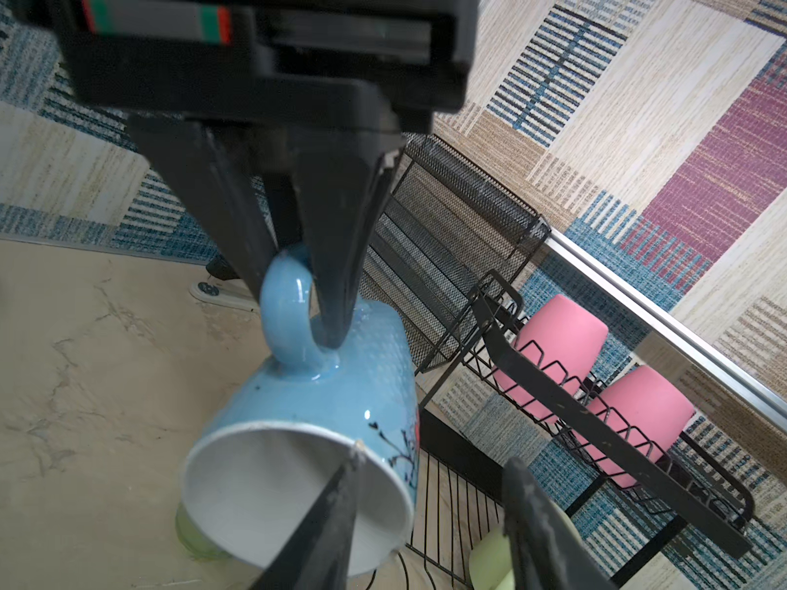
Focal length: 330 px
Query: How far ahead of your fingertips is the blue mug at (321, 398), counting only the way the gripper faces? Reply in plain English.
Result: Along the tool axis, the blue mug at (321, 398) sits beyond the tool tip by 23 mm.
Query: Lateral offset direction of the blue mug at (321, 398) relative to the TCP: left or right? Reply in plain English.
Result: Aligning the TCP with the blue mug at (321, 398) requires a shift to the left.
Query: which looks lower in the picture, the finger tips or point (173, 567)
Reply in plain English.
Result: In the picture, point (173, 567) appears lower than the finger tips.
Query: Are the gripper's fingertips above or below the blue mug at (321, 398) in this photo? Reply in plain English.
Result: The gripper's fingertips appear below the blue mug at (321, 398) in the photo.
